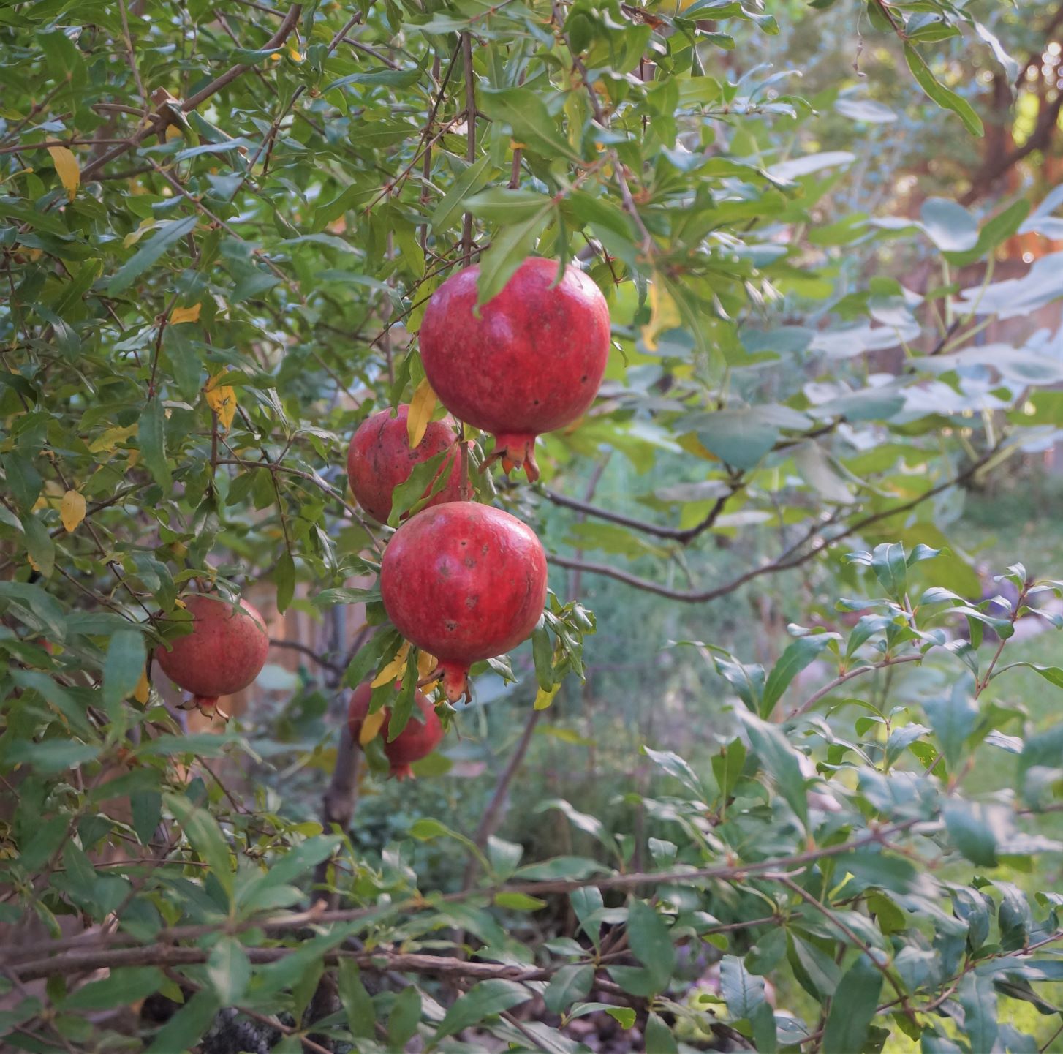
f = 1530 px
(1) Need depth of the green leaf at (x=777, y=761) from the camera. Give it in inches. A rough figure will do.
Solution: 26 inches
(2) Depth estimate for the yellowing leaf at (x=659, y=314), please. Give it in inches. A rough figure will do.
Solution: 29 inches
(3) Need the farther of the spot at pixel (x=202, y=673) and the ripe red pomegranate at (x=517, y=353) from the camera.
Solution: The spot at pixel (x=202, y=673)
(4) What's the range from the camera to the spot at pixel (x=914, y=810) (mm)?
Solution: 642 millimeters
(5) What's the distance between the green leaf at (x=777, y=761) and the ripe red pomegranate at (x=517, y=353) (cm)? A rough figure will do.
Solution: 21 centimeters
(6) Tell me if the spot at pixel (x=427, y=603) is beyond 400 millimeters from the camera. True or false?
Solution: True
